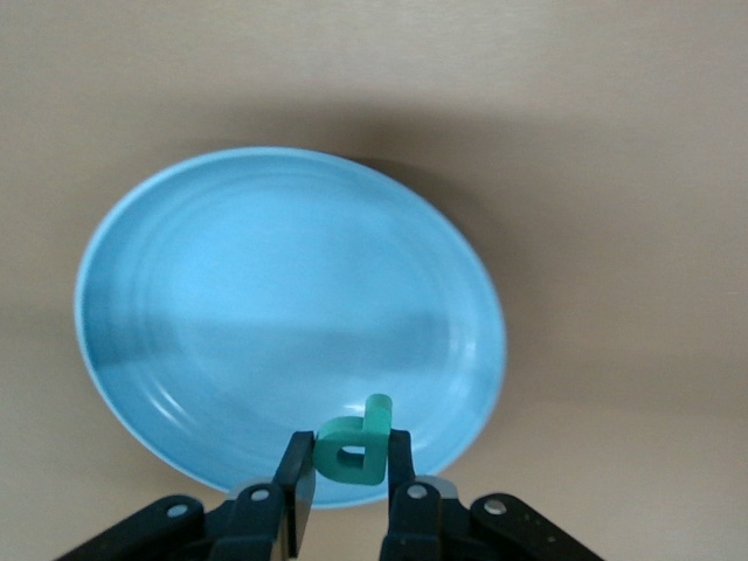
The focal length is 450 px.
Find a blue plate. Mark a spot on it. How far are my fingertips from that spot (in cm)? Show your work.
Where the fingertips would meet: pixel (349, 456), depth ≈ 16.4 cm
Blue plate: pixel (234, 317), depth ≈ 22.4 cm
Ahead = object depth - fingertip depth = 22.4 - 16.4 = 6.0 cm
Right of the fingertips ≈ -6.1 cm
Down from the fingertips ≈ -4.7 cm
Straight-line distance = sqrt(ahead^2 + right^2 + down^2) = sqrt(6.0^2 + (-6.1)^2 + (-4.7)^2) = 9.8 cm
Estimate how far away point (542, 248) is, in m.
0.21
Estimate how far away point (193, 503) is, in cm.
11.2
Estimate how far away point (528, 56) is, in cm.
17.5
